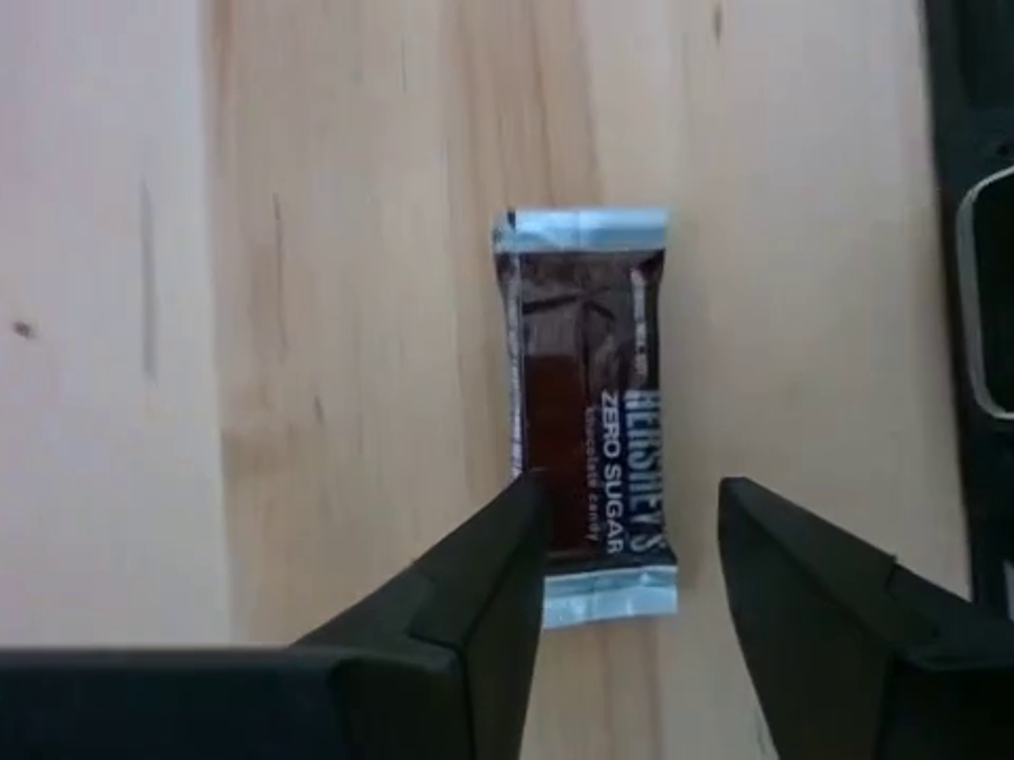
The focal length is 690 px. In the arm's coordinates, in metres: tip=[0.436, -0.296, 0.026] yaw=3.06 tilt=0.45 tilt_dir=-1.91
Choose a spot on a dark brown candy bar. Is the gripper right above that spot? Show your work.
Dark brown candy bar: pixel (577, 254)
Where the gripper would land: (623, 501)
Offset right in the picture ≈ -0.008 m
Offset up in the picture ≈ 0.044 m
Picture right, in the arm's axes = (cos(yaw), sin(yaw)) = (cos(3.06), sin(3.06)) = (-0.997, 0.082)
Picture up, in the arm's axes = (-sin(yaw), cos(yaw)) = (-0.082, -0.997)
Move = offset right * picture right + offset up * picture up = -0.008 * (-0.997, 0.082) + 0.044 * (-0.082, -0.997) = (0.004, -0.045) m
Target = tip + move = (0.436, -0.296) + (0.004, -0.045) = (0.440, -0.341) m
Distance to move = sqrt(0.004^2 + (-0.045)^2) = 0.045 m
Lined up (within 0.02 m)? 0.045 >= 0.02, so no
